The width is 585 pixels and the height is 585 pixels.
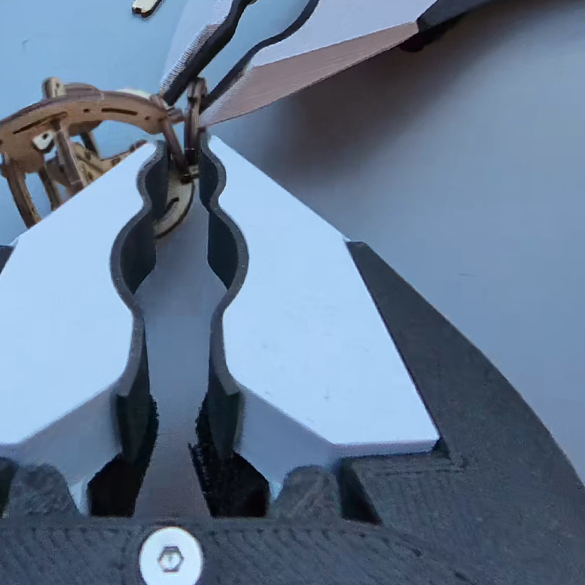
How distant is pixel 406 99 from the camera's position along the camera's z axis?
0.214m

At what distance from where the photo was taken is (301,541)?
0.058 m

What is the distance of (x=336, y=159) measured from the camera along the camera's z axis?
0.651ft

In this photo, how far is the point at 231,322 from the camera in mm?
82

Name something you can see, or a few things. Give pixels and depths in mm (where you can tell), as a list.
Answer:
- small toothed wooden ring (195, 116)
- small wooden sub-assembly (62, 160): 123 mm
- grey table (515, 242): 204 mm

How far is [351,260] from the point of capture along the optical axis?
0.315 feet
